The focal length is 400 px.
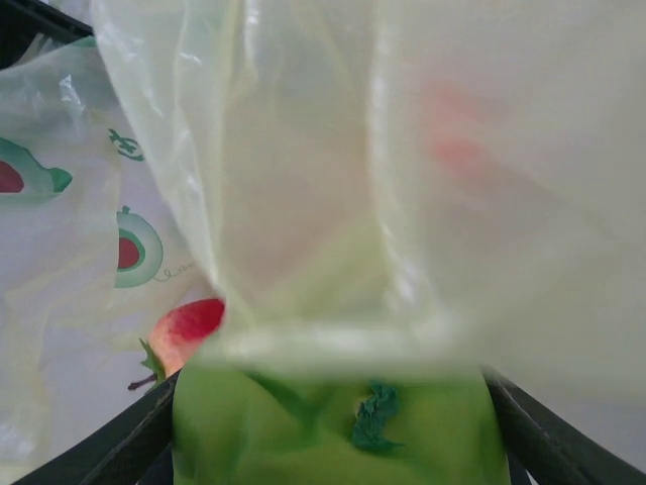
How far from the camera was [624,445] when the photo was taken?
0.159m

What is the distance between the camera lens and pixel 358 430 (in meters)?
0.063

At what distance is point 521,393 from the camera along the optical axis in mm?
76

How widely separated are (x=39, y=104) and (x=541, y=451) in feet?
0.600

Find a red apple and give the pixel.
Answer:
(187, 331)

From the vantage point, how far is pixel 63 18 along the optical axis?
0.503 ft

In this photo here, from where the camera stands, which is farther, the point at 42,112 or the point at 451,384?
the point at 42,112

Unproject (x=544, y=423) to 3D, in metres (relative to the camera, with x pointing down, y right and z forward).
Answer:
(0.030, 0.036, 0.065)

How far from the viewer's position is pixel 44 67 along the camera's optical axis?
0.141 metres

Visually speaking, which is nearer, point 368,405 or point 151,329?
point 368,405

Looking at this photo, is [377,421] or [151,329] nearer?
[377,421]

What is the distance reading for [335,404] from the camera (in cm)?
6.4

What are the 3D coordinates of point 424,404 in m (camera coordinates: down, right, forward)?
(0.027, 0.016, 0.066)

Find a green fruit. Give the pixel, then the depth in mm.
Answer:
(333, 434), 62 mm

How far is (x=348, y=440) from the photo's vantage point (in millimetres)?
62

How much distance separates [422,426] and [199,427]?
37 millimetres

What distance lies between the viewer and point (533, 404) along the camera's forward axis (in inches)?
2.80

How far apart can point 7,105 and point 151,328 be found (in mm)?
139
